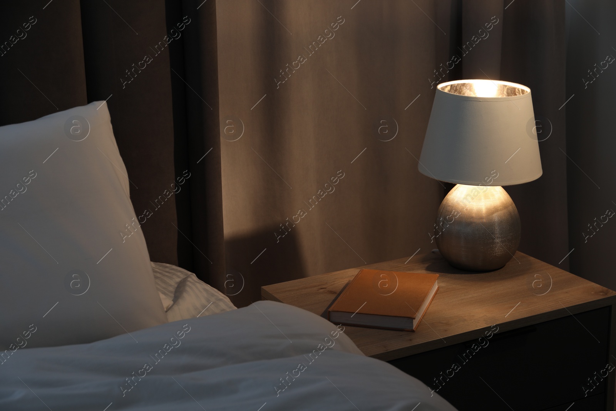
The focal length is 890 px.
(1) Before I do anything, I need to know how wide the metallic lamp base is. Use m.
Solution: The real width of the metallic lamp base is roughly 0.16 metres.
(2) So how far away from us is the table lamp in this picture? Use m.
Solution: The distance between the lens and the table lamp is 1.60 metres.
(3) Can you estimate how long the table lamp is? Use m.
Solution: Measured along its longest side, the table lamp is about 0.35 metres.
(4) How far is the book from me, looking through this camera? Use m.
Solution: In this image, the depth of the book is roughly 1.54 metres.
(5) What depth does the camera see the metallic lamp base at? Use m.
Solution: Along the camera's viewing axis, the metallic lamp base is 1.64 metres out.
(6) Give me the longest visible dimension of the book. Use m.
Solution: The length of the book is about 0.19 metres.
(7) How wide should I open the fingers to get around the table lamp? Use m.
Solution: The span of the table lamp from edge to edge is 0.22 metres.
